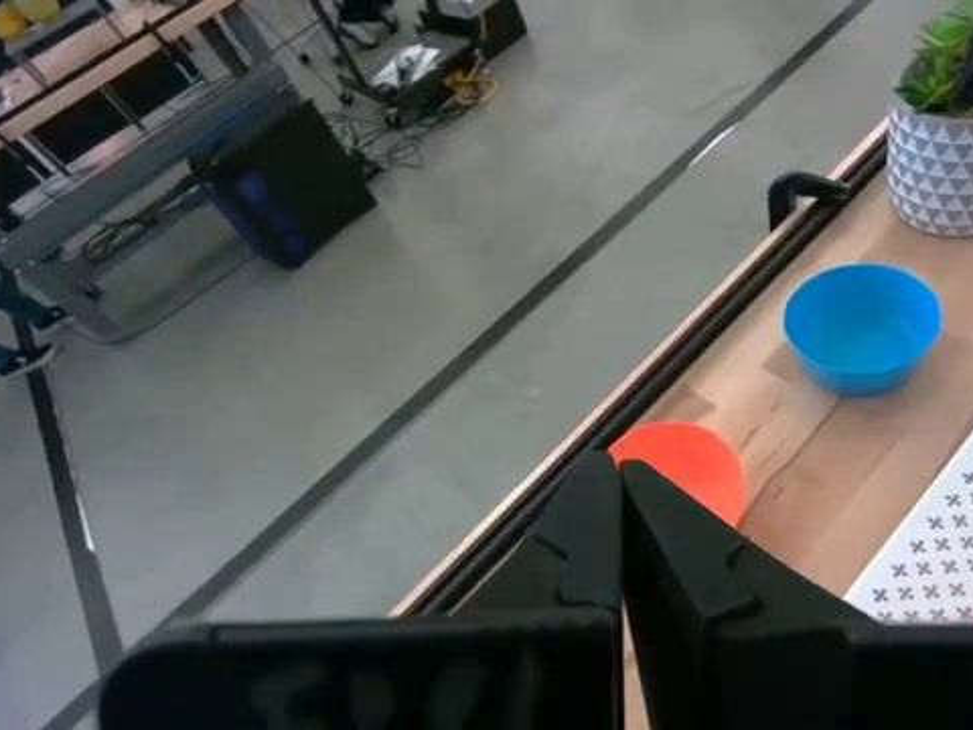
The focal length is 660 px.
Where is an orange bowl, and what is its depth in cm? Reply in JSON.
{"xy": [684, 449], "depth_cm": 51.8}
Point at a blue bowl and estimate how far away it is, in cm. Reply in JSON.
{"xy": [864, 311], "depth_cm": 57.5}
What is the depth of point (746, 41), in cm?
267.9
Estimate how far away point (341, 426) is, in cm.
196.5
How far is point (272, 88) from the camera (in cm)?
250.2
